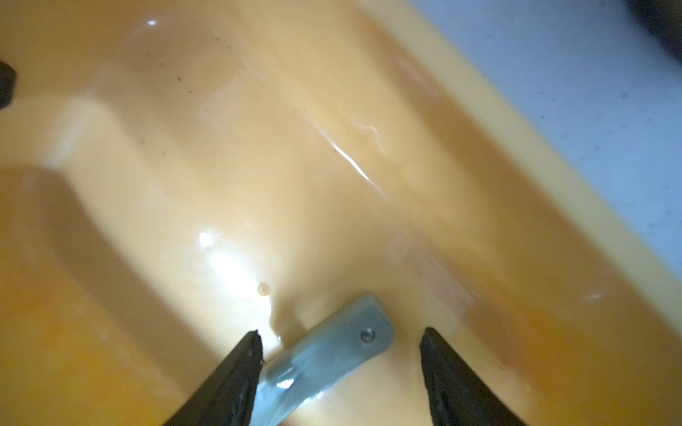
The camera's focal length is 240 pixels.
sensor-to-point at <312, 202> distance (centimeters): 10
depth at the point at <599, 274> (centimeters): 10
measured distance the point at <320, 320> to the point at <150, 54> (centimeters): 13
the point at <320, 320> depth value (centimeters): 11
